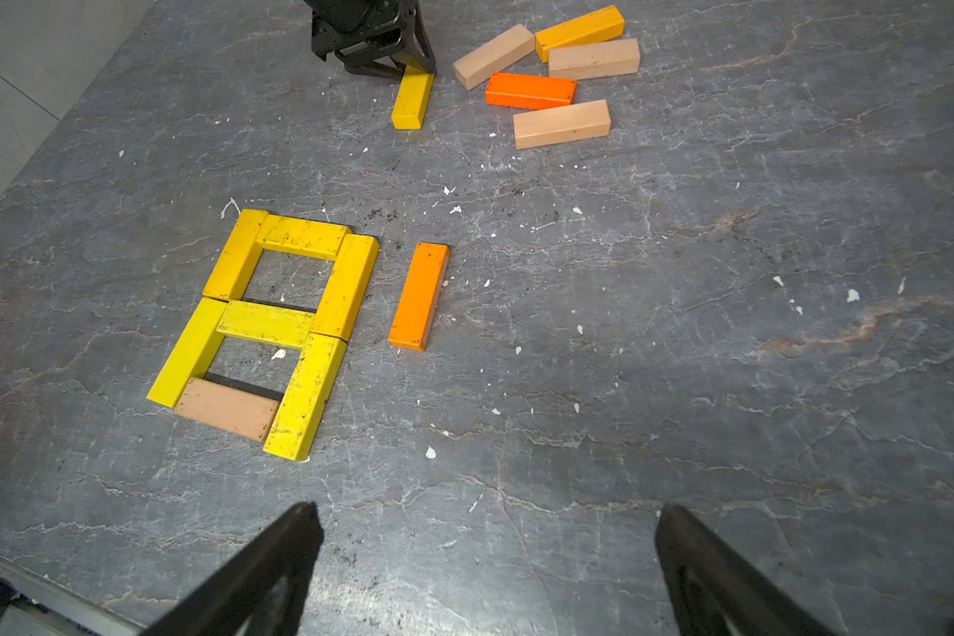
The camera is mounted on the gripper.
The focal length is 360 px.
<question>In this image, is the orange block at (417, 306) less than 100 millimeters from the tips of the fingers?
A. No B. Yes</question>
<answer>A.</answer>
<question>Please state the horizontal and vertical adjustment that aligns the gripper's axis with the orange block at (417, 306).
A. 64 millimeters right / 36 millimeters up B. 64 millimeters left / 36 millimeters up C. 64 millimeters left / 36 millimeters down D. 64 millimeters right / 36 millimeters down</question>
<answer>C.</answer>
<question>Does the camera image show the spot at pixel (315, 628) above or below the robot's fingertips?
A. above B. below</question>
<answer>B.</answer>
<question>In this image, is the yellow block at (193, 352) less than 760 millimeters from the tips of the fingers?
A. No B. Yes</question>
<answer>B.</answer>
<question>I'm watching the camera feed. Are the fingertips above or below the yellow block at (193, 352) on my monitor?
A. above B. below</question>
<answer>B.</answer>
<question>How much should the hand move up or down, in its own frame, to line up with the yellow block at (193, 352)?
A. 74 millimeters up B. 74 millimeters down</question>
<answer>B.</answer>
